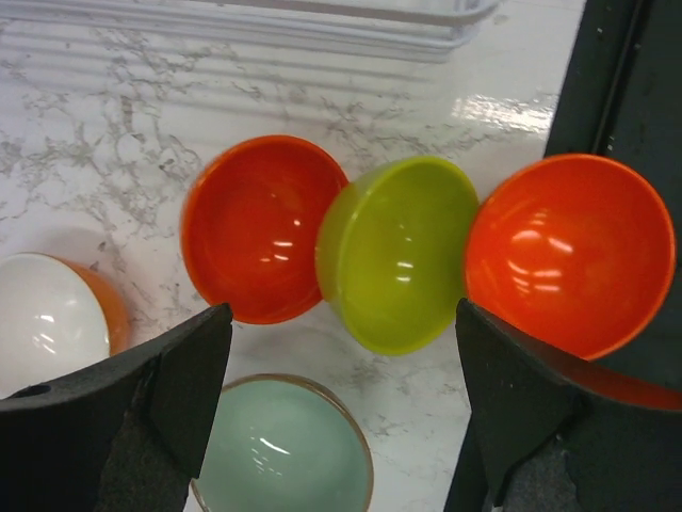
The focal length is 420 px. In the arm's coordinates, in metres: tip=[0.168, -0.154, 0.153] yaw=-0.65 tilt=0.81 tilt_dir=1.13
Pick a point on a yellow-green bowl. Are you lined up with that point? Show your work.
Yellow-green bowl: at (391, 239)
Going straight down, the gripper lands at: (383, 272)
Error right in the picture ≈ 0.004 m
Error up in the picture ≈ 0.019 m
Picture right, in the arm's axes = (cos(yaw), sin(yaw)) = (cos(-0.65), sin(-0.65)) = (0.796, -0.605)
Picture up, in the arm's axes = (-sin(yaw), cos(yaw)) = (0.605, 0.796)
Move = error right × picture right + error up × picture up = 0.004 × (0.796, -0.605) + 0.019 × (0.605, 0.796) = (0.015, 0.013) m
Goal = tip + move = (0.168, -0.154) + (0.015, 0.013) = (0.183, -0.141) m
Distance to move = √(0.015² + 0.013²) = 0.01985 m
Lined up (within 0.02 m)? 0.01985 < 0.02, so yes
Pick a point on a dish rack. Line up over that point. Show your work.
Dish rack: at (399, 29)
Going straight down, the gripper lands at: (383, 272)
Error right in the picture ≈ 0.006 m
Error up in the picture ≈ 0.156 m
Picture right, in the arm's axes = (cos(yaw), sin(yaw)) = (cos(-0.65), sin(-0.65)) = (0.796, -0.605)
Picture up, in the arm's axes = (-sin(yaw), cos(yaw)) = (0.605, 0.796)
Move = error right × picture right + error up × picture up = 0.006 × (0.796, -0.605) + 0.156 × (0.605, 0.796) = (0.099, 0.121) m
Goal = tip + move = (0.168, -0.154) + (0.099, 0.121) = (0.267, -0.033) m
Distance to move = √(0.099² + 0.121²) = 0.156 m
Already lined up (within 0.02 m)? 0.156 ≥ 0.02, so no
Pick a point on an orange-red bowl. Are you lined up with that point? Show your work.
Orange-red bowl: at (257, 205)
Going straight down, the gripper lands at: (383, 272)
Error right in the picture ≈ -0.078 m
Error up in the picture ≈ 0.041 m
Picture right, in the arm's axes = (cos(yaw), sin(yaw)) = (cos(-0.65), sin(-0.65)) = (0.796, -0.605)
Picture up, in the arm's axes = (-sin(yaw), cos(yaw)) = (0.605, 0.796)
Move = error right × picture right + error up × picture up = -0.078 × (0.796, -0.605) + 0.041 × (0.605, 0.796) = (-0.037, 0.080) m
Goal = tip + move = (0.168, -0.154) + (-0.037, 0.080) = (0.131, -0.074) m
Distance to move = √((-0.037)² + 0.080²) = 0.088 m
Lined up (within 0.02 m)? 0.088 ≥ 0.02, so no
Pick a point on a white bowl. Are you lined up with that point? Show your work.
White bowl: at (53, 324)
Going straight down, the gripper lands at: (383, 272)
Error right in the picture ≈ -0.260 m
Error up in the picture ≈ -0.048 m
Picture right, in the arm's axes = (cos(yaw), sin(yaw)) = (cos(-0.65), sin(-0.65)) = (0.796, -0.605)
Picture up, in the arm's axes = (-sin(yaw), cos(yaw)) = (0.605, 0.796)
Move = error right × picture right + error up × picture up = -0.260 × (0.796, -0.605) + (-0.048) × (0.605, 0.796) = (-0.236, 0.119) m
Goal = tip + move = (0.168, -0.154) + (-0.236, 0.119) = (-0.068, -0.035) m
Distance to move = √((-0.236)² + 0.119²) = 0.264 m
Lined up (within 0.02 m)? 0.264 ≥ 0.02, so no
